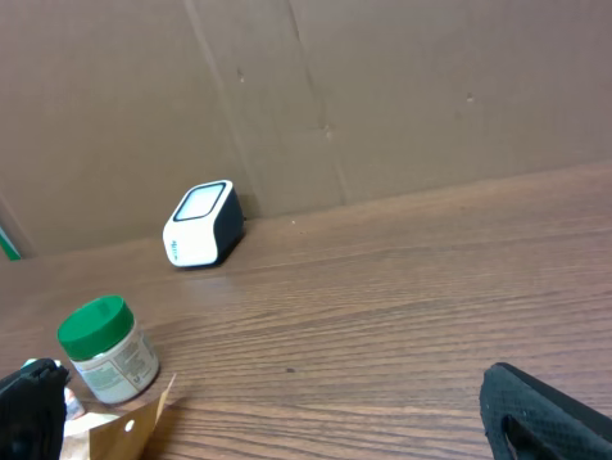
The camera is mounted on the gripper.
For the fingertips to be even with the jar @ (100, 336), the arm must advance 8.7 in.
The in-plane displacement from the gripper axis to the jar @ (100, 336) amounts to 6.4 in left and 6.5 in down.
